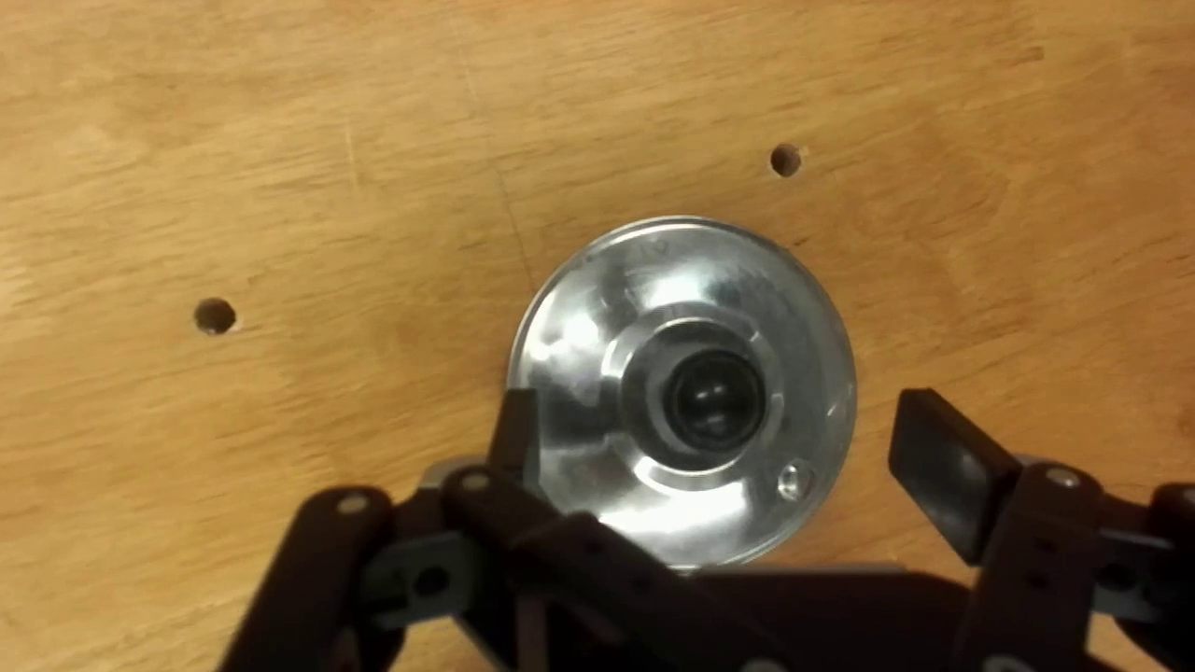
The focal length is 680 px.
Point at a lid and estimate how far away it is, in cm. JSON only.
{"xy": [691, 374], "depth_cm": 18.5}
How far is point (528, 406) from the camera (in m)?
0.14
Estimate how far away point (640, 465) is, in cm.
18.7
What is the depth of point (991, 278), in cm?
20.6
